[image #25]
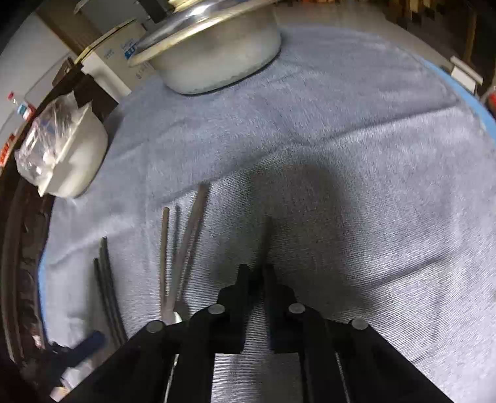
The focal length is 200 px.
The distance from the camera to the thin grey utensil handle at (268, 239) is 131 mm.
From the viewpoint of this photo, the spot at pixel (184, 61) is 177 mm away.
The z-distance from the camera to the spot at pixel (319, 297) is 105 mm.
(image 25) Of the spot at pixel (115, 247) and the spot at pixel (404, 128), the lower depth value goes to the spot at pixel (404, 128).
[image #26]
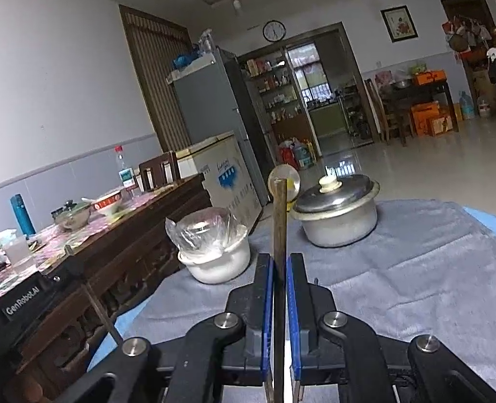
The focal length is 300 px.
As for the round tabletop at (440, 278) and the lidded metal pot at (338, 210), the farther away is the lidded metal pot.
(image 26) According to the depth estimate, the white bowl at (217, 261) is 649 mm from the camera.
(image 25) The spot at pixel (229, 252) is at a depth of 137 mm.
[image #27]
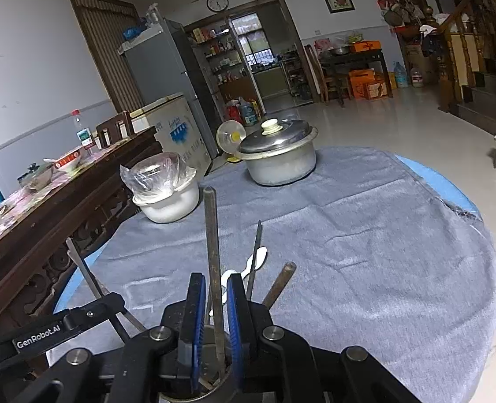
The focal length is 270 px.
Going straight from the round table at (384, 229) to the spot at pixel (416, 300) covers 154 mm.
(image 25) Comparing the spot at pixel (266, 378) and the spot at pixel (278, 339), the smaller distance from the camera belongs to the spot at pixel (278, 339).
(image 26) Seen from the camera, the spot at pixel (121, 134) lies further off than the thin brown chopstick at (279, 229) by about 2121 mm.
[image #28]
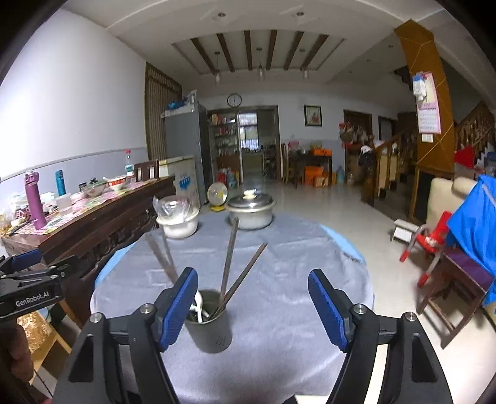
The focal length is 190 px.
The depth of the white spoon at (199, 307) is 272 mm.
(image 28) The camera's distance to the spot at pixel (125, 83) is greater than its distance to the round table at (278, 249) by 936 mm.
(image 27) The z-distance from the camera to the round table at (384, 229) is 405 mm.
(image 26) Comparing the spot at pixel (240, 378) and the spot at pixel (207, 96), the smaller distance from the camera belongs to the spot at pixel (240, 378).
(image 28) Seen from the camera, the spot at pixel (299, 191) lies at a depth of 3908 mm.
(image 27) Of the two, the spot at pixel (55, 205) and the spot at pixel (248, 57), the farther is the spot at pixel (248, 57).
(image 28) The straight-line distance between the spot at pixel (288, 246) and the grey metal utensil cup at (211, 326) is 429 mm.
